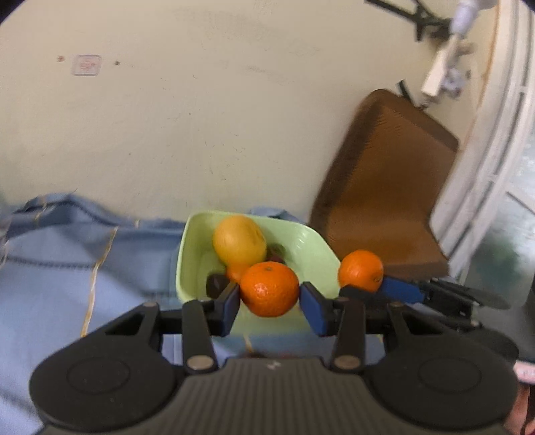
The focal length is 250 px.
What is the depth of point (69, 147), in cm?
21.5
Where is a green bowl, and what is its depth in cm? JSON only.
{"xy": [318, 254], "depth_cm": 31.6}
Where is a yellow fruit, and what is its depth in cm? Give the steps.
Location: (239, 239)
Edge pixels: (219, 258), (259, 228)
Span in pixels = √((259 - 219)² + (258 - 228)²) = 50 px
Real span ≈ 6.0 cm
Depth = focal length × real span / span in pixels = 250 × 6.0 / 50 = 30.0 cm
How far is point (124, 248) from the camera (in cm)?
26.6
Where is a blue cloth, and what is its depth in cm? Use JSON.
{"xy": [67, 268], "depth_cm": 20.1}
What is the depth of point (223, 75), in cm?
24.5
